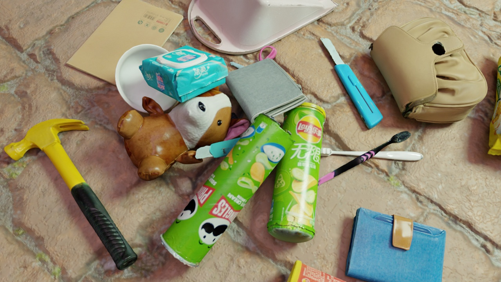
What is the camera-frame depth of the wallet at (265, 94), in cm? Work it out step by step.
Opposite edges: (250, 64), (279, 114)
True span across the line of sight ≈ 9.9 cm
Span in pixels = √((279 − 250)² + (114 − 64)²) = 58 px
Focal length ≈ 360 px
Distance = focal length × true span ÷ span in pixels = 360 × 9.9 ÷ 58 = 61.4 cm
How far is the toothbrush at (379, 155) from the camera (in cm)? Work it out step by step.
Opposite edges: (321, 152), (423, 156)
True span across the line of sight ≈ 17.4 cm
Span in pixels = √((423 − 321)² + (156 − 152)²) = 102 px
Distance = focal length × true span ÷ span in pixels = 360 × 17.4 ÷ 102 = 61.4 cm
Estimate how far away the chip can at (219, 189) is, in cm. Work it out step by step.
Opposite edges: (280, 126), (174, 256)
True span across the line of sight ≈ 24.7 cm
Span in pixels = √((280 − 174)² + (256 − 126)²) = 168 px
Distance = focal length × true span ÷ span in pixels = 360 × 24.7 ÷ 168 = 52.9 cm
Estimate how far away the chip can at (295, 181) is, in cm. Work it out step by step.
Opposite edges: (304, 102), (291, 242)
True span across the line of sight ≈ 22.3 cm
Span in pixels = √((304 − 291)² + (242 − 102)²) = 141 px
Distance = focal length × true span ÷ span in pixels = 360 × 22.3 ÷ 141 = 56.9 cm
